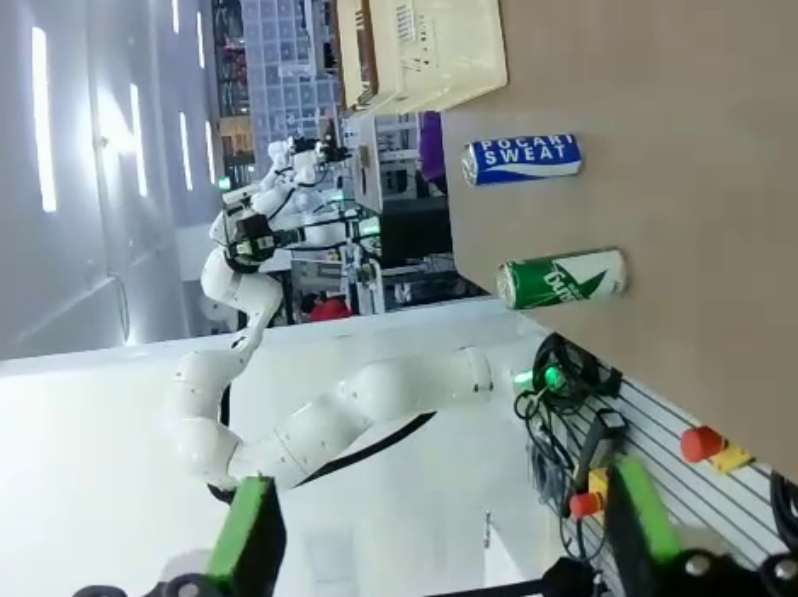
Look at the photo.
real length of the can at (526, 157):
14cm
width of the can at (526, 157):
5cm
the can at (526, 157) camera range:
68cm
